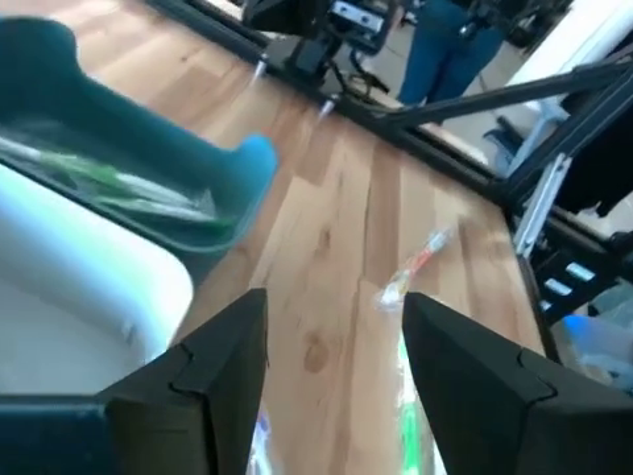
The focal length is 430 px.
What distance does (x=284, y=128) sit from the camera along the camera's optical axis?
519mm

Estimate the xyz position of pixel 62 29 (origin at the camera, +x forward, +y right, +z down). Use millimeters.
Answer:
(296, -182, -149)

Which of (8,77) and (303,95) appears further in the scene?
(303,95)

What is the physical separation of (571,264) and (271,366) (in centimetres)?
60.5

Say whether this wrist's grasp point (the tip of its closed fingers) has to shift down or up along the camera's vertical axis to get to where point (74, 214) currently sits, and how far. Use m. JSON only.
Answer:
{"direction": "up", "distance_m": 0.031}

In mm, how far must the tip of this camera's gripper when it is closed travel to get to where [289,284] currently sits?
238

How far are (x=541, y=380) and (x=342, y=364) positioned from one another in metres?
0.264

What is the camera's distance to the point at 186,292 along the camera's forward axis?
19.8 centimetres

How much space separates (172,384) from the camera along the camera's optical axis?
60 mm

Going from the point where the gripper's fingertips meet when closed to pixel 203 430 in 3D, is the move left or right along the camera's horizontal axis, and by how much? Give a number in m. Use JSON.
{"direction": "left", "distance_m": 0.020}

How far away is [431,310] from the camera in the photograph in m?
0.092

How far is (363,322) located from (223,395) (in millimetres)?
303

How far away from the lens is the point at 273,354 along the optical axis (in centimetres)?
29.4

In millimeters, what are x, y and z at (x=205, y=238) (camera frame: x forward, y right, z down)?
(322, -85, 1)

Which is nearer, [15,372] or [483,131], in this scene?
[15,372]

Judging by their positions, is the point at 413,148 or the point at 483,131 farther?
the point at 483,131

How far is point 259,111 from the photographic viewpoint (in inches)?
20.40

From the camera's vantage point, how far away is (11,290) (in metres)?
0.232

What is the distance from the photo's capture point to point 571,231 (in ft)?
2.264

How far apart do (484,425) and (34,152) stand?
295 mm

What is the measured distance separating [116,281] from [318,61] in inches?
18.17

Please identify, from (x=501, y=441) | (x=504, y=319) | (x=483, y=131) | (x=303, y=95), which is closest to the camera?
(x=501, y=441)

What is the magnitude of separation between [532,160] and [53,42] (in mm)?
600

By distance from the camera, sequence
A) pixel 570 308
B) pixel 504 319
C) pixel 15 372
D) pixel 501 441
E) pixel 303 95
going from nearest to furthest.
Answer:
1. pixel 501 441
2. pixel 15 372
3. pixel 504 319
4. pixel 303 95
5. pixel 570 308

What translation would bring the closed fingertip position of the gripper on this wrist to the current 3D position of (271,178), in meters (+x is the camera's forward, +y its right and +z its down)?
(0.179, -0.036, -0.060)

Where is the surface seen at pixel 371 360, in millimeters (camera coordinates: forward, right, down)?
(333, 42, 96)

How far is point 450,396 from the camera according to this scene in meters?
0.080
